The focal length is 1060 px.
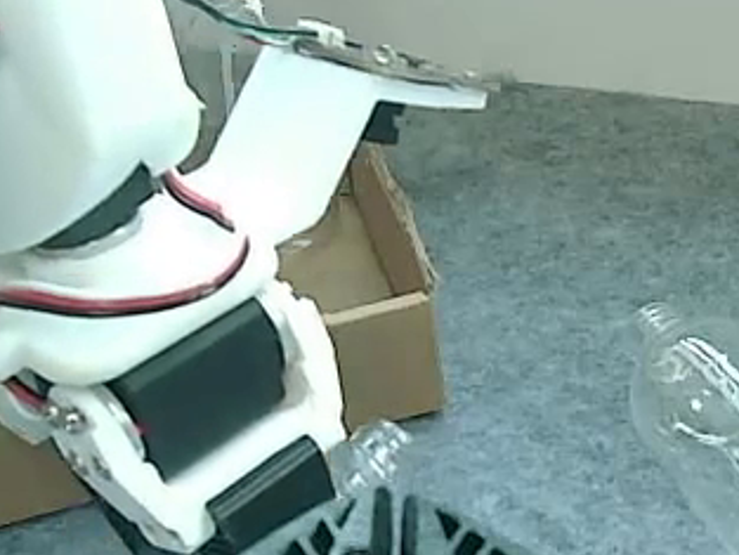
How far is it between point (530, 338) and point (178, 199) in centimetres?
16.7

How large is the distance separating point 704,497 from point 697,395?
0.129 ft

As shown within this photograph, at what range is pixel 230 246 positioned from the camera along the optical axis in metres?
0.186

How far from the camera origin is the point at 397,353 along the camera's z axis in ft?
0.956

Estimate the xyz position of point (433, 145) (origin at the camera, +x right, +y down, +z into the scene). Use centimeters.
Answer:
(2.7, -5.6, 45.1)

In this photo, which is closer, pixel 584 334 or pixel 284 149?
pixel 284 149

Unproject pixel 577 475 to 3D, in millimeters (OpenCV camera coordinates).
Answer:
(55, 53, 279)

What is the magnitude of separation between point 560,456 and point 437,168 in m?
0.177

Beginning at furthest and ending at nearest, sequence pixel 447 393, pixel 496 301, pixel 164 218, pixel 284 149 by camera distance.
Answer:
pixel 496 301, pixel 447 393, pixel 284 149, pixel 164 218

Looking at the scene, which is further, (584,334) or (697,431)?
(584,334)

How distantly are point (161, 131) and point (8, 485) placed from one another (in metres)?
0.152

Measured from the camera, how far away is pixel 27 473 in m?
0.287

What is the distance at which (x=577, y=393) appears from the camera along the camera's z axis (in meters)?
0.307

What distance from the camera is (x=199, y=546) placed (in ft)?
0.635

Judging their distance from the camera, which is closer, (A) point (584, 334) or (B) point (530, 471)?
(B) point (530, 471)

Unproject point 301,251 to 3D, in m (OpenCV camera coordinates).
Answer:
(-0.025, -0.009, 0.392)

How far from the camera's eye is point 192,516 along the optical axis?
0.189 metres

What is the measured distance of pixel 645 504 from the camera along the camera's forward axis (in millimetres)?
267

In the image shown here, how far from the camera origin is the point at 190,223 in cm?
18.7

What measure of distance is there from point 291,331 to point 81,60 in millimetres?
62

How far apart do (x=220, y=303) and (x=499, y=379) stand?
15.2 cm

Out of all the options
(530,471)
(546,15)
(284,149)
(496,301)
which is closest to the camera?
(284,149)

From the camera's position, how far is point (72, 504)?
0.296m
